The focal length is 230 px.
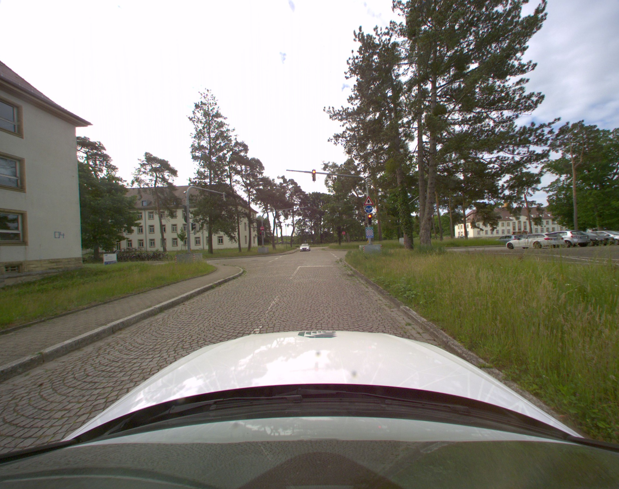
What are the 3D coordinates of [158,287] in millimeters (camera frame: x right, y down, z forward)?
(-5641, 1596, 8423)

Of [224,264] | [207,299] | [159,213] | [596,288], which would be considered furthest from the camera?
[159,213]

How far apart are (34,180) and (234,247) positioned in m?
43.3

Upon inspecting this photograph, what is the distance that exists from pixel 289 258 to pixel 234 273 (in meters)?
11.3

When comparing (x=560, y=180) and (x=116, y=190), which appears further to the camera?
(x=560, y=180)

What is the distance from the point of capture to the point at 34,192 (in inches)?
620

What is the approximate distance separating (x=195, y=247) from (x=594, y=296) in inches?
2568

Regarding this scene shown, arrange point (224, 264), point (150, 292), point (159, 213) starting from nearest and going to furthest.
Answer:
point (150, 292) < point (224, 264) < point (159, 213)

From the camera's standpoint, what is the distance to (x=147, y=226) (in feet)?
194

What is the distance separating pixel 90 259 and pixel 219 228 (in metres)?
17.7

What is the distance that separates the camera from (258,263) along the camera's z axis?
19491 millimetres

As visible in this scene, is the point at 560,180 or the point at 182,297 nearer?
the point at 182,297

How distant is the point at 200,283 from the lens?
9331 mm

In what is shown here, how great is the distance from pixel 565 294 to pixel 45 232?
26.3 metres

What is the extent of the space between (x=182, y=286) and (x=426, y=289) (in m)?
8.32

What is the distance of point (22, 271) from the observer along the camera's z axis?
49.3 ft

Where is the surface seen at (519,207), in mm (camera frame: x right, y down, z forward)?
(66970, -11544, 75612)

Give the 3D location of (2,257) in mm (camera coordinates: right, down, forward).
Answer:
(-18922, 827, 14064)

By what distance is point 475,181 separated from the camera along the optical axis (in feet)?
56.1

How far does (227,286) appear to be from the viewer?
9454 mm

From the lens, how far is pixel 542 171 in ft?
42.9

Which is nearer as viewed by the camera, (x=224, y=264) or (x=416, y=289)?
(x=416, y=289)

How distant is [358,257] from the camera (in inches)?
564
